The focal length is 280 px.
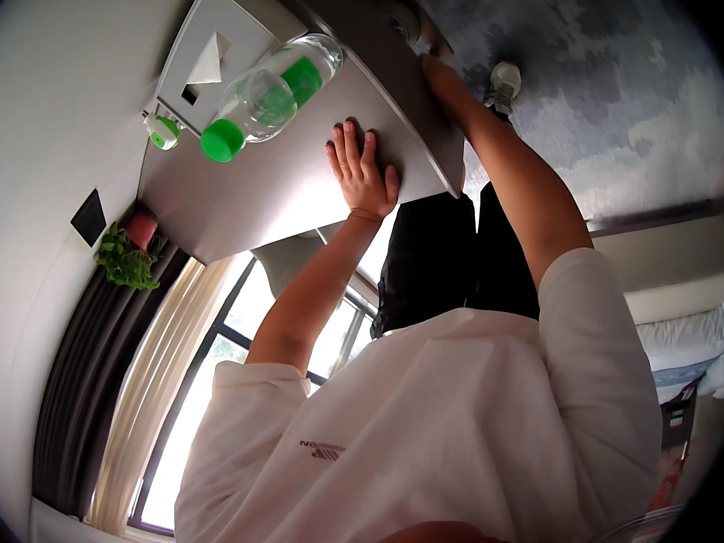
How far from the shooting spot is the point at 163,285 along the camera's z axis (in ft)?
3.678

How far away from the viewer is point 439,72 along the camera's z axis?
1.148 feet

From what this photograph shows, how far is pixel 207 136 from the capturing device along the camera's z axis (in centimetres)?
16.6

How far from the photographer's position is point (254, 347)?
0.336 metres

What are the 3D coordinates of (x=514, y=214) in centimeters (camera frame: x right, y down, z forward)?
(18.9, -6.8, 30.2)

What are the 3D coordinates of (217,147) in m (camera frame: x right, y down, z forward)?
(-0.106, -0.092, 0.173)

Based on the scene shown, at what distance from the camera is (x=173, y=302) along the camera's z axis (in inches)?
46.84

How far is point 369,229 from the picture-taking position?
17.85 inches

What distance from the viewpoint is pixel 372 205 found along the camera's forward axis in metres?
0.426

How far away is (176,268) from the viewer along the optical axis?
118.2 cm

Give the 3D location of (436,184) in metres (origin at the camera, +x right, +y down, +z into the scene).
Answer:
(0.115, -0.131, 0.404)

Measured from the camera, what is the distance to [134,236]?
0.798m
